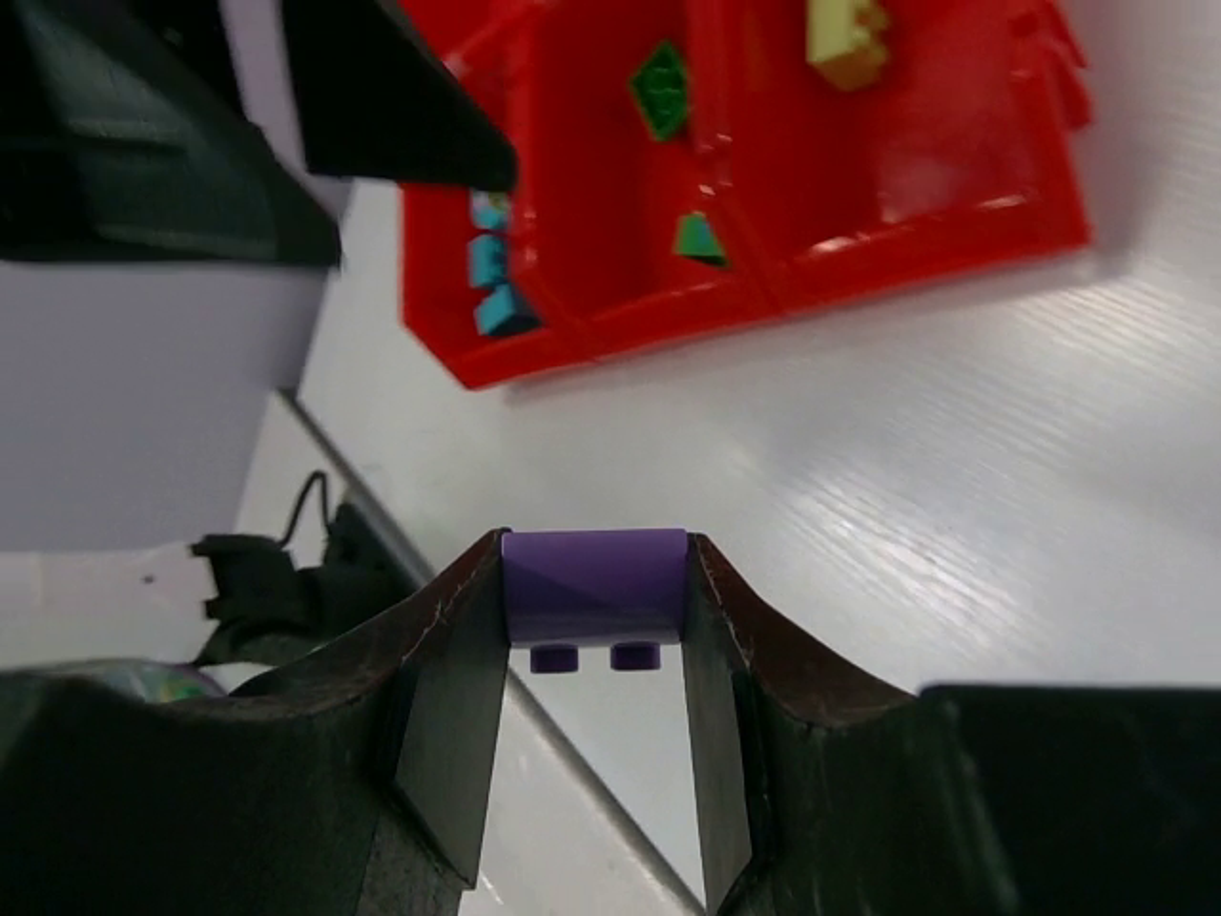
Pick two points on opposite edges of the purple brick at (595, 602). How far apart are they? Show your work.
Actual span ≈ 2.0 cm
Edge pixels: (595, 532), (596, 646)
Apparent span = √((596 − 595)² + (646 − 532)²) = 114 px
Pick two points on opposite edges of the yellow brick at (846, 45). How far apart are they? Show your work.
Actual span ≈ 3.4 cm
Edge pixels: (806, 45), (886, 45)
Apparent span = 886 − 806 = 80 px
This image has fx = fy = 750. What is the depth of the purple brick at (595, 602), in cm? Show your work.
Depth = focal length × actual span / apparent span = 750 × 2.0 / 114 = 13.2 cm
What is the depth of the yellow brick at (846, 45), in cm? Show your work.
Depth = focal length × actual span / apparent span = 750 × 3.4 / 80 = 31.9 cm
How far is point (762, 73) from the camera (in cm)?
31.1
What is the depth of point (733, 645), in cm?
8.7
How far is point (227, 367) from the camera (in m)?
0.734
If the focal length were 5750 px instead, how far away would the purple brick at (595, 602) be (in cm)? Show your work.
Depth = focal length × actual span / apparent span = 5750 × 2.0 / 114 = 100.9 cm
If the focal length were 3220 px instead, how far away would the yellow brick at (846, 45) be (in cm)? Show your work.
Depth = focal length × actual span / apparent span = 3220 × 3.4 / 80 = 136.8 cm
